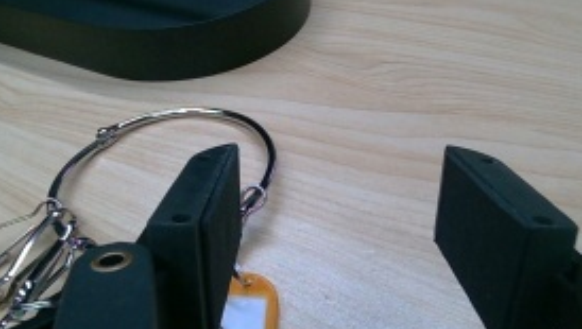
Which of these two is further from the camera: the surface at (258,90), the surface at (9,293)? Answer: the surface at (258,90)
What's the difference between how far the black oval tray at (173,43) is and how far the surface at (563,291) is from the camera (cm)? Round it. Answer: 15 cm
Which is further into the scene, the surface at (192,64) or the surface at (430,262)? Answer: the surface at (192,64)
